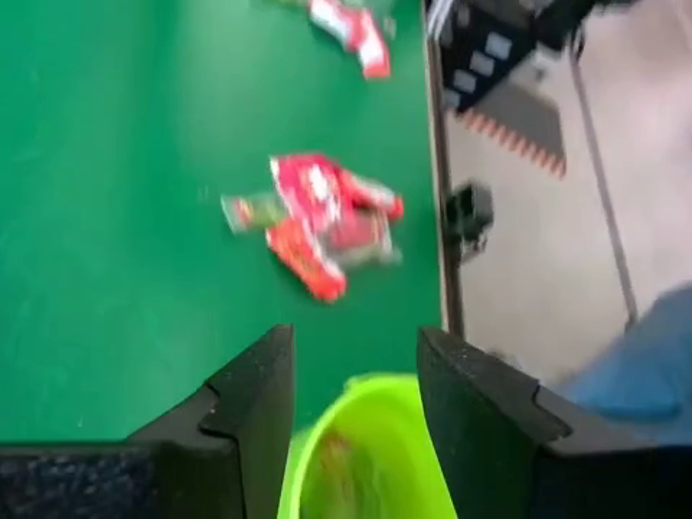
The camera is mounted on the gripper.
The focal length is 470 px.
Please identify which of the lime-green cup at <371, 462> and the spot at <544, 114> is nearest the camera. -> The lime-green cup at <371, 462>.
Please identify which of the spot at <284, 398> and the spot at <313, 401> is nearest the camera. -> The spot at <284, 398>.
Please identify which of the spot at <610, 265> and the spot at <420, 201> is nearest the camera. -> The spot at <420, 201>.
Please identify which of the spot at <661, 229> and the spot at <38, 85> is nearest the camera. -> The spot at <38, 85>.
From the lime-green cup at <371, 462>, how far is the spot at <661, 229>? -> Approx. 272.4 cm.
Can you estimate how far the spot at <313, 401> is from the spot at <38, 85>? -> Approx. 33.3 cm.
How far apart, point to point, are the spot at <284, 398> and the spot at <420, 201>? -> Approx. 44.5 cm.
